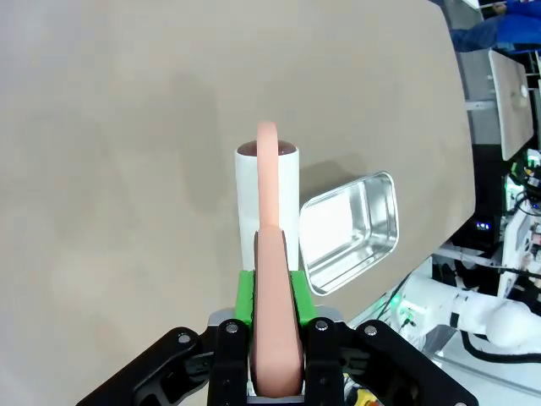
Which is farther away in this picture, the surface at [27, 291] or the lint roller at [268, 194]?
The surface at [27, 291].
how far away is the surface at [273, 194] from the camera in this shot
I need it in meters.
0.180 metres.
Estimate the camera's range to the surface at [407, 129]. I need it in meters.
0.533 metres.
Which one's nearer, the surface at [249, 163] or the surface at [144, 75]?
The surface at [249, 163].
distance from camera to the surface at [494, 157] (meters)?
1.366 metres.
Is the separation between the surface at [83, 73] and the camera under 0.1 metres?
No.
